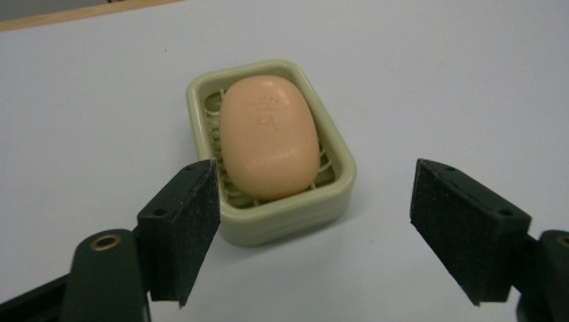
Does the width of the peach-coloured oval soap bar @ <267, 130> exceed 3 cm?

yes

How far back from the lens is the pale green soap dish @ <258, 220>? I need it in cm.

Close to 14.9 cm.

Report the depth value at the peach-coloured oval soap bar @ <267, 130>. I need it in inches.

Estimated at 6.4 in.

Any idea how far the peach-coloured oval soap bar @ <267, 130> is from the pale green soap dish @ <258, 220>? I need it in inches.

Best guess: 1.9 in.

